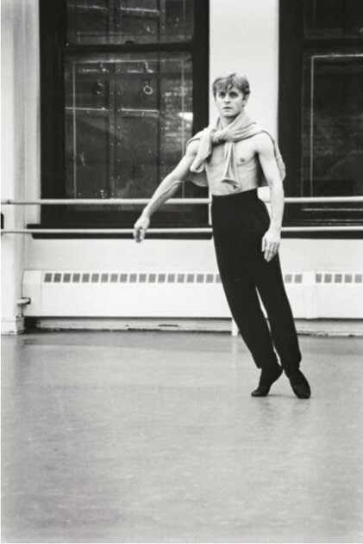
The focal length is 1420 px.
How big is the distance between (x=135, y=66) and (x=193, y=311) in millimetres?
2203

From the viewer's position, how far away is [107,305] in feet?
39.0

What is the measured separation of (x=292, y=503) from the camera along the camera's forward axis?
507 centimetres

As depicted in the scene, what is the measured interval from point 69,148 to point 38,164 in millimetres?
354

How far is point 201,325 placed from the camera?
11944 millimetres

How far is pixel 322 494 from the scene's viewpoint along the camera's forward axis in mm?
5229

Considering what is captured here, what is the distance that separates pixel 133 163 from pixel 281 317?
4869 millimetres

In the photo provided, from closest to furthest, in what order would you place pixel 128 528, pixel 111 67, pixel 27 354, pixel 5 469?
pixel 128 528
pixel 5 469
pixel 27 354
pixel 111 67

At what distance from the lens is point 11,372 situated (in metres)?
9.15

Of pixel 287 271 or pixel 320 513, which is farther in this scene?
pixel 287 271

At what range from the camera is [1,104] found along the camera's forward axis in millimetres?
11764

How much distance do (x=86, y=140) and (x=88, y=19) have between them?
105 cm

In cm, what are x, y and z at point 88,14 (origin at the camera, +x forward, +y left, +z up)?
(1224, 80, 223)

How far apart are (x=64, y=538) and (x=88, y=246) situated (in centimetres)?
776

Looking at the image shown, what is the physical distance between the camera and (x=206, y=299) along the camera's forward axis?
11.7m

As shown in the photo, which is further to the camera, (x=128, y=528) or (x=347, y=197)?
(x=347, y=197)

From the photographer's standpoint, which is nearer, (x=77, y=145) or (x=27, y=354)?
(x=27, y=354)

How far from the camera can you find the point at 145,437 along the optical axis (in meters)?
6.58

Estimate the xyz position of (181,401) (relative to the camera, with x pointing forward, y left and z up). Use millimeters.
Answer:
(7809, 0, -713)

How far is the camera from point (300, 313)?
1154cm

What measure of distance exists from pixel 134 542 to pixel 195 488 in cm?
91

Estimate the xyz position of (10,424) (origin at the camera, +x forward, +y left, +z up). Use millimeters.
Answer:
(7013, 843, -756)

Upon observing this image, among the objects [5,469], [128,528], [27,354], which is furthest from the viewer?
[27,354]
